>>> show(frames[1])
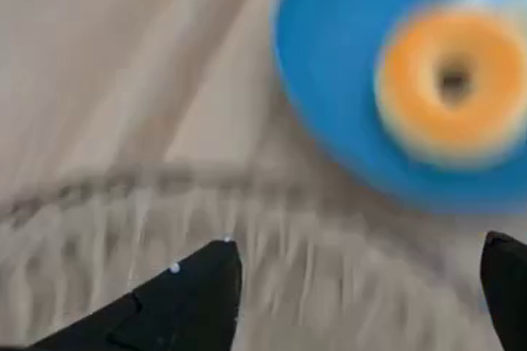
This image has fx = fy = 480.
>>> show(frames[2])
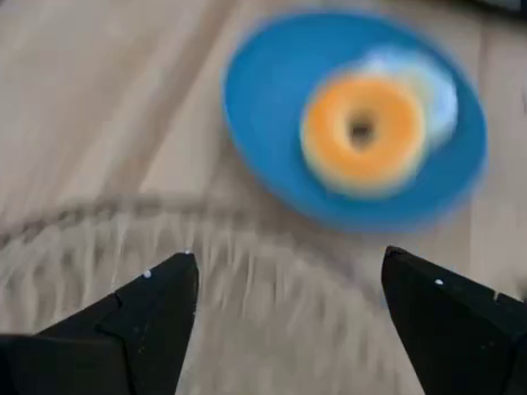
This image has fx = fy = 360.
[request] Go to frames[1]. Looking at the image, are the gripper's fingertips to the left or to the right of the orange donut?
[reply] Left.
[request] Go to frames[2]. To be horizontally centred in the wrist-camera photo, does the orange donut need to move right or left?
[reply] Left.
